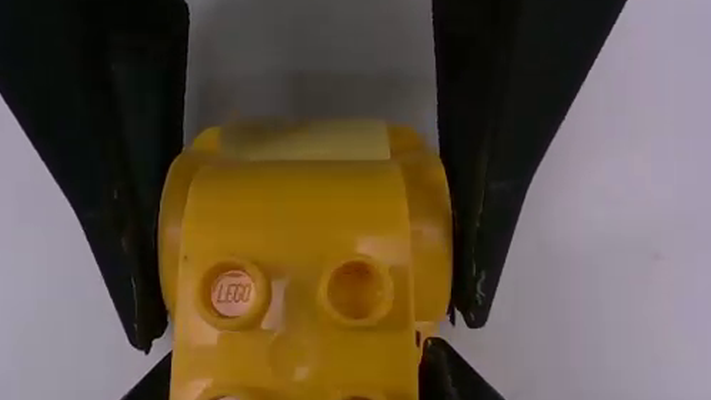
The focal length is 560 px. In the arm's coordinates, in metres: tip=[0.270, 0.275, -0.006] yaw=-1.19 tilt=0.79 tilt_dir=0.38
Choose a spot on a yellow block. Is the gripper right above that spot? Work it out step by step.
Yellow block: at (306, 236)
Where the gripper would land: (314, 373)
Gap right in the image ≈ 0.000 m
Gap up in the image ≈ 0.018 m
Image right, in the arm's axes = (cos(yaw), sin(yaw)) = (cos(-1.19), sin(-1.19)) = (0.372, -0.928)
Image up, in the arm's axes = (-sin(yaw), cos(yaw)) = (0.928, 0.372)
Move = gap right × image right + gap up × image up = 0.000 × (0.372, -0.928) + 0.018 × (0.928, 0.372) = (0.017, 0.007) m
New position = tip + move = (0.270, 0.275) + (0.017, 0.007) = (0.287, 0.282) m
Length of the move = √(0.017² + 0.007²) = 0.018 m
Lined up (within 0.02 m)? 0.018 < 0.02, so yes
